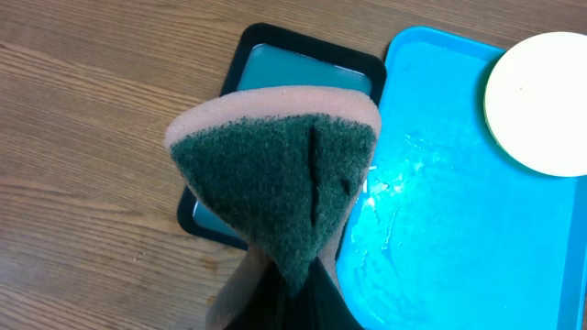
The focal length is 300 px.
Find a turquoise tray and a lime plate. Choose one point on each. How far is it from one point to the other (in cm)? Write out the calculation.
Turquoise tray: pixel (459, 220), depth ≈ 37.5 cm
Lime plate: pixel (541, 101), depth ≈ 39.8 cm
Offset across the image ≈ 20.0 cm
Depth offset = 39.8 - 37.5 = 2.3 cm
Straight-line distance = √(offset across the image² + depth offset²) = √(20.0² + 2.3²) = 20.1 cm
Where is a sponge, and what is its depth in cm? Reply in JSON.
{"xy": [274, 174], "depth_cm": 7.6}
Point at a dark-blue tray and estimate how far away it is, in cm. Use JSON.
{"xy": [274, 60], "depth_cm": 40.0}
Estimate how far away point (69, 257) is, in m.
0.352
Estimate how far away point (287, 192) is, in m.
0.077
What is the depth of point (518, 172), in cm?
38.9
